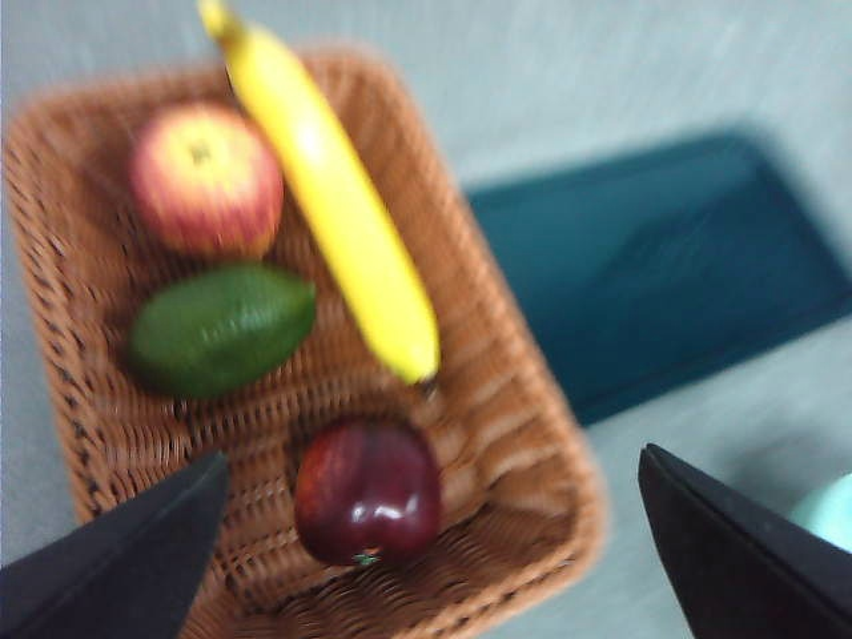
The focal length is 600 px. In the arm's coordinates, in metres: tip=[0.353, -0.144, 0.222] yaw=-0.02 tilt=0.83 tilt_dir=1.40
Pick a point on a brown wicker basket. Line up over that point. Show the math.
Brown wicker basket: pixel (59, 346)
Where the gripper would land: (386, 541)
Offset right in the image ≈ -0.136 m
Offset up in the image ≈ 0.072 m
Image right, in the arm's axes = (cos(yaw), sin(yaw)) = (cos(-0.02), sin(-0.02)) = (1.000, -0.020)
Image up, in the arm's axes = (-sin(yaw), cos(yaw)) = (0.020, 1.000)
Move = offset right × image right + offset up × image up = -0.136 × (1.000, -0.020) + 0.072 × (0.020, 1.000) = (-0.135, 0.075) m
Goal = tip + move = (0.353, -0.144) + (-0.135, 0.075) = (0.218, -0.069) m
Length of the move = √((-0.135)² + 0.075²) = 0.154 m
Lined up already (within 0.02 m)? 0.154 ≥ 0.02, so no
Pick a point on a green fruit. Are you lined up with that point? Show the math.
Green fruit: pixel (220, 330)
Where the gripper would land: (386, 541)
Offset right in the image ≈ -0.076 m
Offset up in the image ≈ 0.085 m
Image right, in the arm's axes = (cos(yaw), sin(yaw)) = (cos(-0.02), sin(-0.02)) = (1.000, -0.020)
Image up, in the arm's axes = (-sin(yaw), cos(yaw)) = (0.020, 1.000)
Move = offset right × image right + offset up × image up = -0.076 × (1.000, -0.020) + 0.085 × (0.020, 1.000) = (-0.074, 0.087) m
Goal = tip + move = (0.353, -0.144) + (-0.074, 0.087) = (0.279, -0.057) m
Length of the move = √((-0.074)² + 0.087²) = 0.114 m
Lined up (within 0.02 m)? 0.114 ≥ 0.02, so no
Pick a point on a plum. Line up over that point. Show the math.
Plum: pixel (369, 489)
Where the gripper would land: (386, 541)
Offset right in the image ≈ -0.008 m
Offset up in the image ≈ 0.019 m
Image right, in the arm's axes = (cos(yaw), sin(yaw)) = (cos(-0.02), sin(-0.02)) = (1.000, -0.020)
Image up, in the arm's axes = (-sin(yaw), cos(yaw)) = (0.020, 1.000)
Move = offset right × image right + offset up × image up = -0.008 × (1.000, -0.020) + 0.019 × (0.020, 1.000) = (-0.008, 0.019) m
Goal = tip + move = (0.353, -0.144) + (-0.008, 0.019) = (0.345, -0.125) m
Length of the move = √((-0.008)² + 0.019²) = 0.021 m
Lined up already (within 0.02 m)? 0.021 ≥ 0.02, so no
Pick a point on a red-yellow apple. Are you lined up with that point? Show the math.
Red-yellow apple: pixel (208, 180)
Where the gripper would land: (386, 541)
Offset right in the image ≈ -0.087 m
Offset up in the image ≈ 0.148 m
Image right, in the arm's axes = (cos(yaw), sin(yaw)) = (cos(-0.02), sin(-0.02)) = (1.000, -0.020)
Image up, in the arm's axes = (-sin(yaw), cos(yaw)) = (0.020, 1.000)
Move = offset right × image right + offset up × image up = -0.087 × (1.000, -0.020) + 0.148 × (0.020, 1.000) = (-0.084, 0.150) m
Goal = tip + move = (0.353, -0.144) + (-0.084, 0.150) = (0.269, 0.006) m
Length of the move = √((-0.084)² + 0.150²) = 0.172 m
Lined up (within 0.02 m)? 0.172 ≥ 0.02, so no
